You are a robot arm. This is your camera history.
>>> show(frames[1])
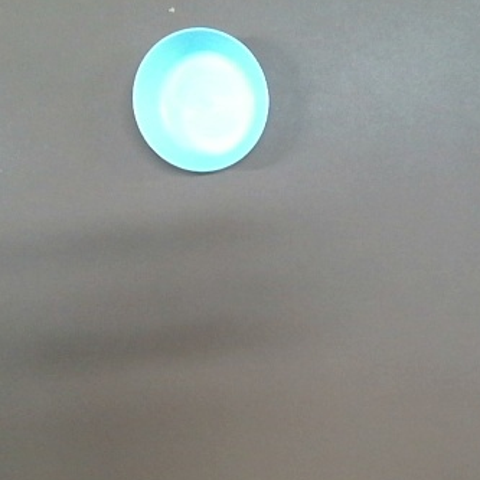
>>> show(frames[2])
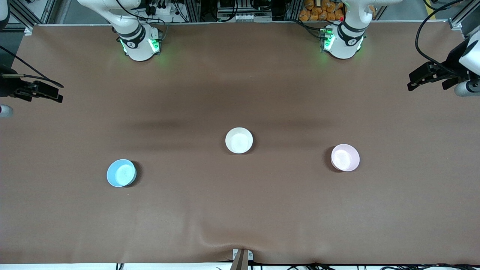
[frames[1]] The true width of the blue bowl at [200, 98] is thirteen centimetres.
